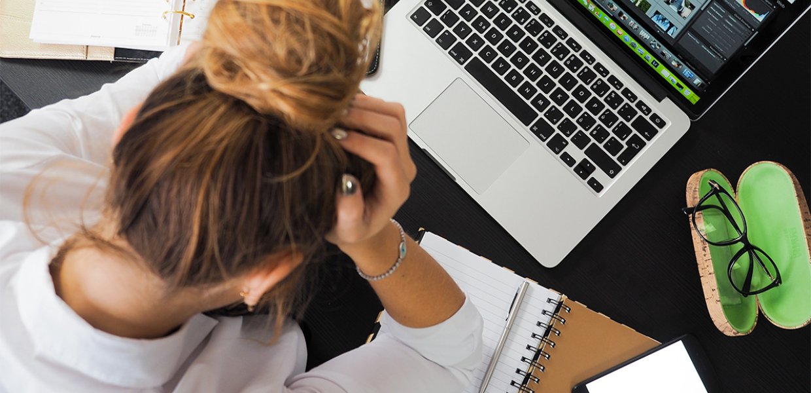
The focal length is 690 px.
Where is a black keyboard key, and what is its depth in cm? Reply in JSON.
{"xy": [501, 91], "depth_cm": 74.8}
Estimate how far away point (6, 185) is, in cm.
58.7
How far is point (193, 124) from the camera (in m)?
0.414
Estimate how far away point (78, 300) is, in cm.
50.7
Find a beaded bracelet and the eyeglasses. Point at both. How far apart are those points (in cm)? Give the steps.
Beaded bracelet: at (396, 263), depth ~ 62.0 cm
Eyeglasses: at (730, 236), depth ~ 73.1 cm
Offset in the image plane ~ 35.4 cm
Depth offset = 73.1 - 62.0 = 11.1 cm
Distance = sqrt(offset in the image plane**2 + depth offset**2) = sqrt(35.4**2 + 11.1**2) = 37.1 cm
